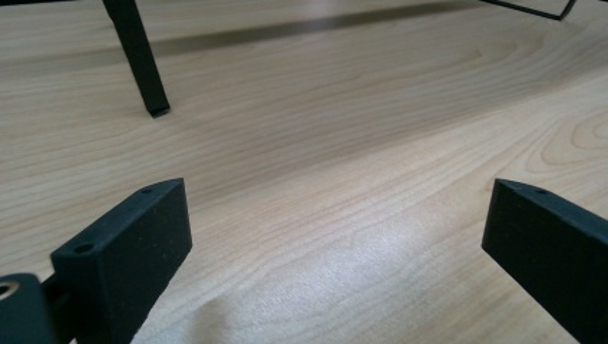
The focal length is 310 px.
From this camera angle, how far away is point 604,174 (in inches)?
8.21

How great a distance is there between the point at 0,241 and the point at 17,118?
13.5 centimetres

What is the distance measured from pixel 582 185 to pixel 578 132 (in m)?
0.073

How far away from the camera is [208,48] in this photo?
0.363m

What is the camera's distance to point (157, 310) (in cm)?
13.3

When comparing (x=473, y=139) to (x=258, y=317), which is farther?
(x=473, y=139)

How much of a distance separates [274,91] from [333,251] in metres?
0.177

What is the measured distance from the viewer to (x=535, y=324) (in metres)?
0.133

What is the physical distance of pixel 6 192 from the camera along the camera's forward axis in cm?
18.3

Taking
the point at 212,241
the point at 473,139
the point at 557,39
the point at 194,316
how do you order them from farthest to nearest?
the point at 557,39
the point at 473,139
the point at 212,241
the point at 194,316

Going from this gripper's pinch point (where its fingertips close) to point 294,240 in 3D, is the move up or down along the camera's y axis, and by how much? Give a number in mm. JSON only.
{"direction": "down", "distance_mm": 28}

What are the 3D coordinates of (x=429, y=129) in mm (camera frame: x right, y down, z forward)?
(98, -34, 244)

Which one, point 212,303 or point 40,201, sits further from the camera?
point 40,201

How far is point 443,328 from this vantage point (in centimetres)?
13.1

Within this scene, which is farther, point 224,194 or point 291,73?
point 291,73

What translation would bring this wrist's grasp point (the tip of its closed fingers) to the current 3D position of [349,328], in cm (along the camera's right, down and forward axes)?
(0.9, 5.8, 1.6)

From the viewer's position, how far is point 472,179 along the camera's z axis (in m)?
0.202

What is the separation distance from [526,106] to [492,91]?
0.035m

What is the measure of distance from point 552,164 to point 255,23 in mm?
384

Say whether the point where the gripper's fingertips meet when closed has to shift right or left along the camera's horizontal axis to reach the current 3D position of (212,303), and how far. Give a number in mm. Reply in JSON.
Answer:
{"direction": "left", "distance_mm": 50}

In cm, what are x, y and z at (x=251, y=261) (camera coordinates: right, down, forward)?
(-2.6, 4.4, 15.3)

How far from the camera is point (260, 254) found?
0.511 feet

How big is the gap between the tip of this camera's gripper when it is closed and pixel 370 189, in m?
0.084

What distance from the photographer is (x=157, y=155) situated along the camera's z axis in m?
0.212

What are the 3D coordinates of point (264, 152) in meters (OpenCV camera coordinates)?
(-0.028, -0.014, 0.218)

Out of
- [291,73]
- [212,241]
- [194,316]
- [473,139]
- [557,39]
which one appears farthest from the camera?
[557,39]

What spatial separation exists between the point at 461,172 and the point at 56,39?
0.467m
